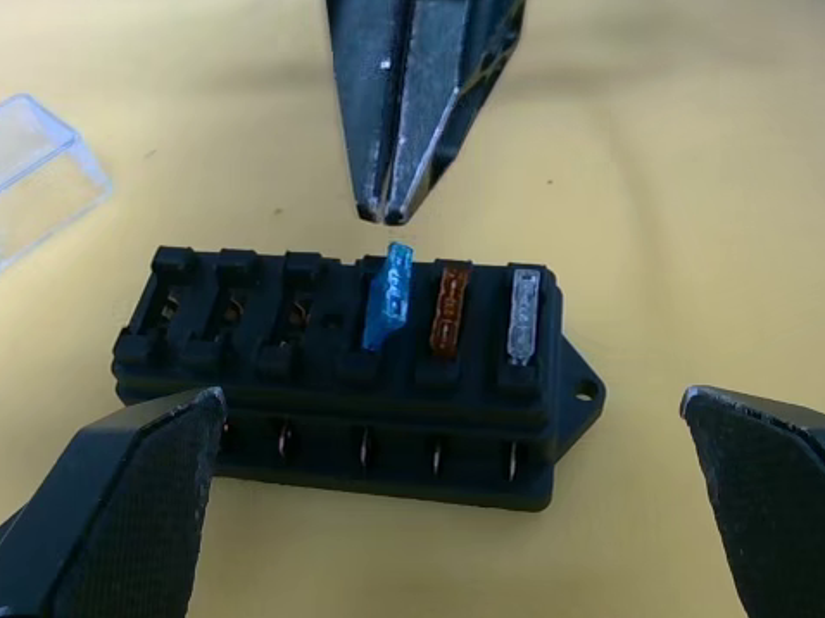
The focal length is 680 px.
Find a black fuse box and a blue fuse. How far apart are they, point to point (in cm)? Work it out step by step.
Black fuse box: pixel (401, 420), depth: about 12.6 cm
Blue fuse: pixel (385, 311), depth: about 12.5 cm
Difference in the image plane: about 2.0 cm
Depth difference = 12.6 - 12.5 = 0.1 cm
Straight-line distance = sqrt(difference in the image plane^2 + depth difference^2) = sqrt(2.0^2 + 0.1^2) = 2.0 cm
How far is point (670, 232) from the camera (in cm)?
16.6
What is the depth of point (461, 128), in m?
0.09
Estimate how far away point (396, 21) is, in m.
0.10
